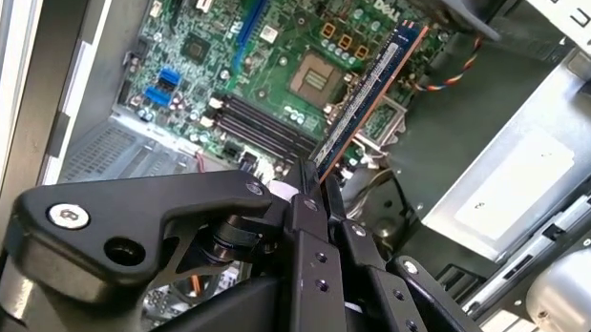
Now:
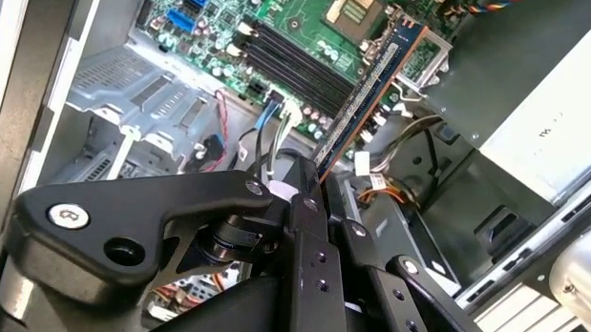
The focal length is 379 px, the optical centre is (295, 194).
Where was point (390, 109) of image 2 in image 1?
[357, 161]
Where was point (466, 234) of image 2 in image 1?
hidden
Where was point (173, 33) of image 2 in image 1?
[152, 107]
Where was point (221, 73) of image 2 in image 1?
[198, 139]
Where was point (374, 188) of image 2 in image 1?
hidden
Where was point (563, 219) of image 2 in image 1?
[505, 277]
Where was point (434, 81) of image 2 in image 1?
[394, 140]
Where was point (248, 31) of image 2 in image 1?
[219, 105]
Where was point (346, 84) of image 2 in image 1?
[313, 142]
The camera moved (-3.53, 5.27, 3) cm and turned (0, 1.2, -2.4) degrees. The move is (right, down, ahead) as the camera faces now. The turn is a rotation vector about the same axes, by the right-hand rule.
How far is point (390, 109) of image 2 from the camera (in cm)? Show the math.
Same point in image 1: (357, 161)
Lens distortion: small
Without the rotation = (357, 161) rotated by (0, -1.2, 2.4) degrees = (350, 164)
Parallax in y = 164 - 109 = 55 px
Pixels from centre = 164 - 194 = -30 px
Depth = (focal length × move down - pixels from centre × move ahead) / parallax = (379 × 5.27 - (-30) × 3) / 55 = (1997.33 - (-90)) / 55 = 2087.33 / 55 = 38.0 cm
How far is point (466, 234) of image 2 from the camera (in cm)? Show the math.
Same point in image 1: hidden, so can't triangulate
Depth ≈ 34.6 cm
